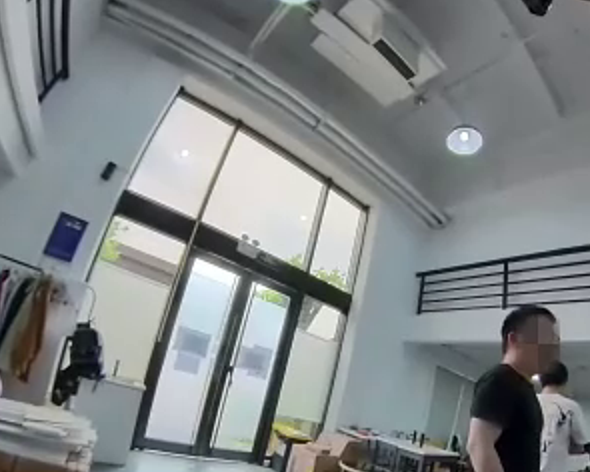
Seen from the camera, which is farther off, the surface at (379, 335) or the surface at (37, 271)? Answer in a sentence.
Comparing the surface at (37, 271) and the surface at (379, 335), the more distant object is the surface at (379, 335).
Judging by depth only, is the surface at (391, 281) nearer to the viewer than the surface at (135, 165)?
No.
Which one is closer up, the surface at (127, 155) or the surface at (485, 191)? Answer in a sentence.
Of the surface at (127, 155) and the surface at (485, 191), the one in front from the camera's view is the surface at (127, 155).
